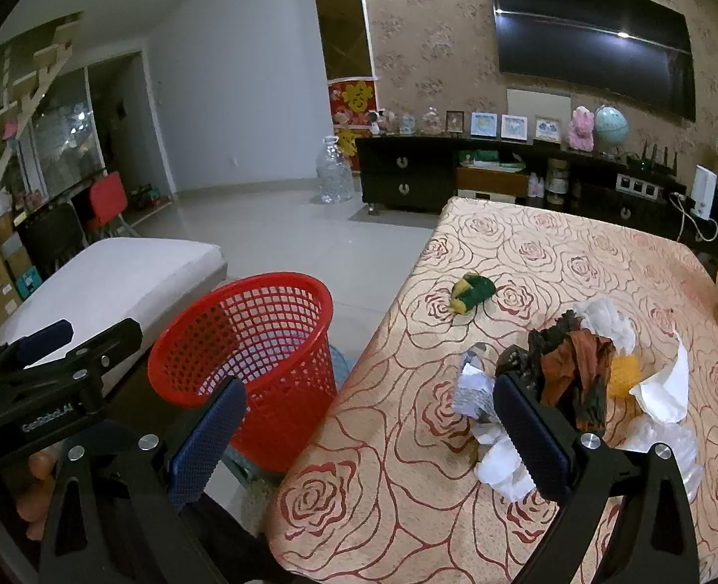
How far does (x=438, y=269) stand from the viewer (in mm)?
442

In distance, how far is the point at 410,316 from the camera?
1.200 feet

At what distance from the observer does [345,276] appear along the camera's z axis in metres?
1.214

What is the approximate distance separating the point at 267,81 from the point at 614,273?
2.442 meters

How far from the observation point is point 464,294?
348mm

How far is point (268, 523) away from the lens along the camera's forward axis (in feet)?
0.613

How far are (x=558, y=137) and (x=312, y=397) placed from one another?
4.696 ft

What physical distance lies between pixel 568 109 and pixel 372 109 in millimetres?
1186

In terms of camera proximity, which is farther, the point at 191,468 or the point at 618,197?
the point at 618,197

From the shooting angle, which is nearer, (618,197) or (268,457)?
(268,457)

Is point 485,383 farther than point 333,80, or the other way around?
point 333,80

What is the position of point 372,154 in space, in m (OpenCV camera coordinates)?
(0.066, -0.692, 1.430)

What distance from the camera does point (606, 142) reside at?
0.949 metres

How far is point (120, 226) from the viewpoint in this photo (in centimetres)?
210.3

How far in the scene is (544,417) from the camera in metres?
0.072

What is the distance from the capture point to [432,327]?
0.347 meters

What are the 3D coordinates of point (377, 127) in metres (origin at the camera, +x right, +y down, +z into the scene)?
(0.090, -0.863, 1.442)

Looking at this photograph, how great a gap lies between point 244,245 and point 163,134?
2502 millimetres

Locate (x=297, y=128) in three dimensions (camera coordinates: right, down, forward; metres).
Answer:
(-0.464, -1.216, 2.012)

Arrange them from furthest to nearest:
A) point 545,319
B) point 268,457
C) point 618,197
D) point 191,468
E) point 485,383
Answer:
point 618,197, point 545,319, point 268,457, point 485,383, point 191,468

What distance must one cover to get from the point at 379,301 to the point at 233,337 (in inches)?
28.32

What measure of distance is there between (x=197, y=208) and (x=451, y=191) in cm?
225.6

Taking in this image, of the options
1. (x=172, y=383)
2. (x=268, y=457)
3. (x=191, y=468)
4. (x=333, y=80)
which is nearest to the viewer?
(x=191, y=468)
